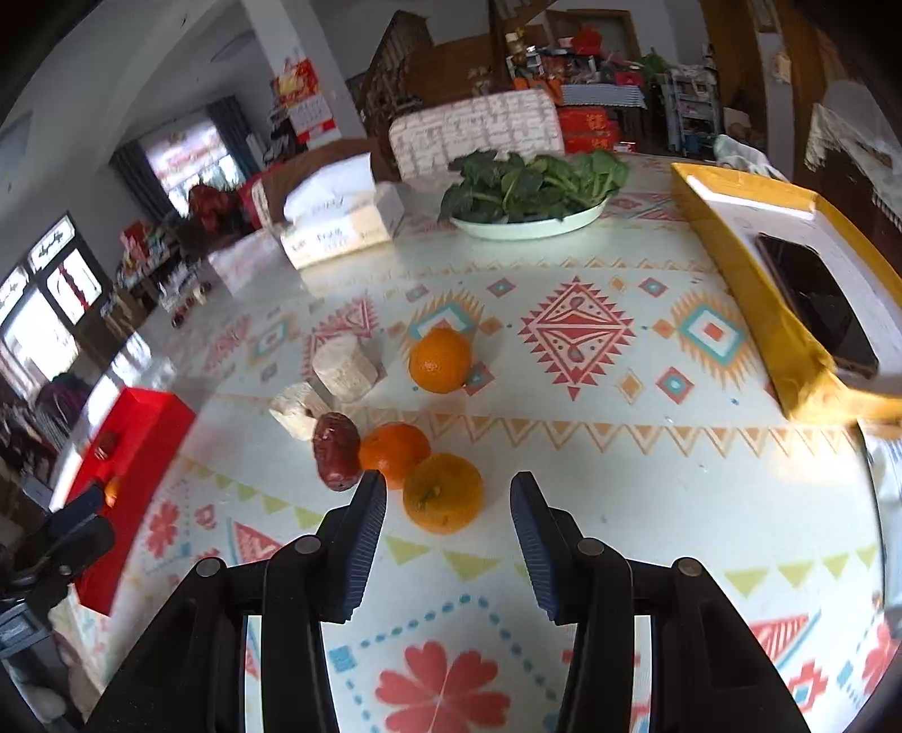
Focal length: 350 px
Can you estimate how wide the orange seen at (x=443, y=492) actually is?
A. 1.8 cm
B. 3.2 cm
B.

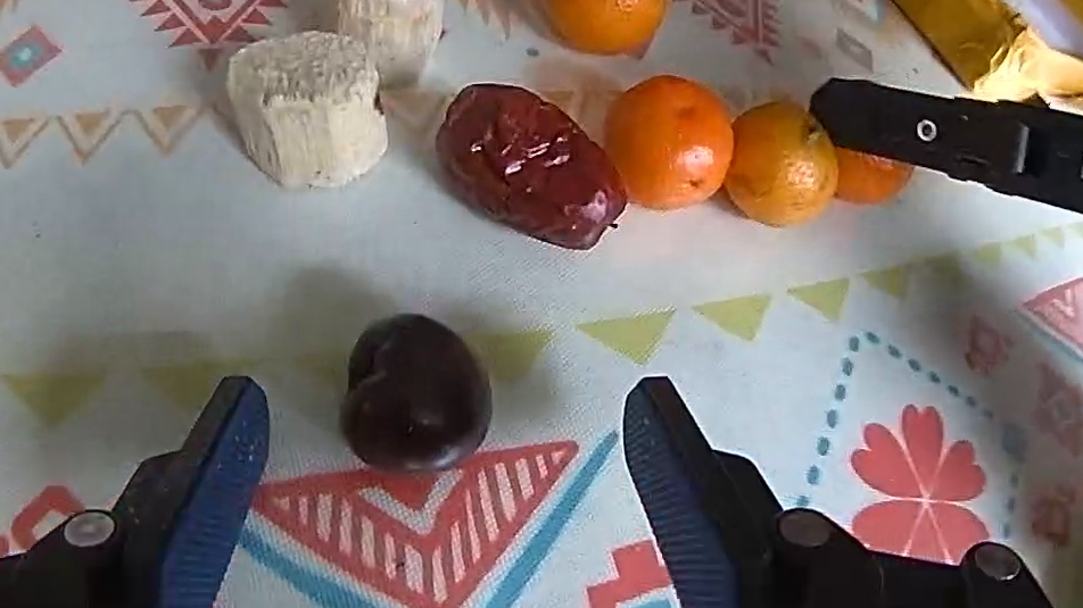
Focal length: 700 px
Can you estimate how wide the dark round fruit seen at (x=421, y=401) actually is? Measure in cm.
2.4 cm

